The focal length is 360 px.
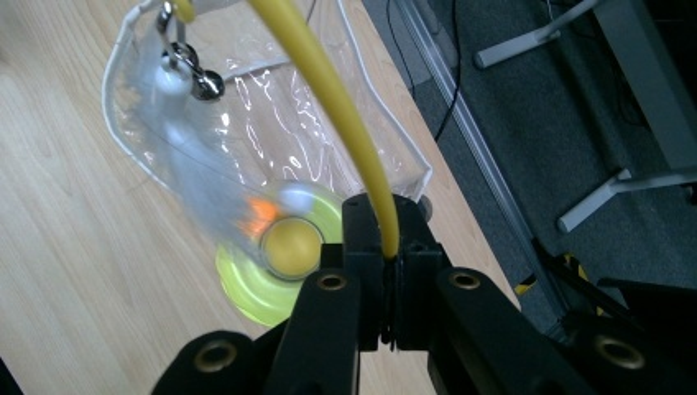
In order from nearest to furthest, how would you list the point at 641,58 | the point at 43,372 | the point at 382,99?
the point at 43,372 → the point at 382,99 → the point at 641,58

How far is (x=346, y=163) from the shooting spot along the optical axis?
1.713 ft

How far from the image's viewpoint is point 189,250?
0.439 meters

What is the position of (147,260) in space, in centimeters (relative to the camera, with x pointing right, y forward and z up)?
(-23.9, 42.3, -7.6)

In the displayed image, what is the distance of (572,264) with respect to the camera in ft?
4.972

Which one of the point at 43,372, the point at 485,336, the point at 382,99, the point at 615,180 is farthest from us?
the point at 615,180

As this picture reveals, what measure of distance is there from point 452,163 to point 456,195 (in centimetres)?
87.0

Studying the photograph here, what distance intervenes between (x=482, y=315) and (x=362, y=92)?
513 millimetres

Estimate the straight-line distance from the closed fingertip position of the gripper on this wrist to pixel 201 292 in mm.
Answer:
393

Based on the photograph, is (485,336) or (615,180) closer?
(485,336)

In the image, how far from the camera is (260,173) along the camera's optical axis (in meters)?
0.479

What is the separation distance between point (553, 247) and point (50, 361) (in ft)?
5.396

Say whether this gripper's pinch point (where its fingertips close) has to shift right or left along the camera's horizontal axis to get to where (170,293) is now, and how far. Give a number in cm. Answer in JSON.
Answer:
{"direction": "left", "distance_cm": 22.2}

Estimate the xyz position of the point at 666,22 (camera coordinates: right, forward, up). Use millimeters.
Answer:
(1156, 1292, 634)

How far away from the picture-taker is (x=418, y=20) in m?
1.431

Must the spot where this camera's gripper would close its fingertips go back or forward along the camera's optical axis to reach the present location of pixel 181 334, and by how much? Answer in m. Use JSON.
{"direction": "forward", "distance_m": 0.313}

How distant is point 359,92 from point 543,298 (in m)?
1.349

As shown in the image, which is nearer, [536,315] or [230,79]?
[230,79]

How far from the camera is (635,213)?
1.697m

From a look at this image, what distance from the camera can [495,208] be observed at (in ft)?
4.770

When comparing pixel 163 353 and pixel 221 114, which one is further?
pixel 221 114

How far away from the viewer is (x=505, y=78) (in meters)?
1.535

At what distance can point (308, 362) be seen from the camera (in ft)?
0.173

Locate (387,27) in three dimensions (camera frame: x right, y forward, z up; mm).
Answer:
(154, 1403, 669)

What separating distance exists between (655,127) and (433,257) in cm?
182.9

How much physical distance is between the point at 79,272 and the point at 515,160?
151.4 cm

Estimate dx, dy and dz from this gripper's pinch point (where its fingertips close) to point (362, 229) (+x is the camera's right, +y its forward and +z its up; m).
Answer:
(-0.005, -0.020, -0.002)
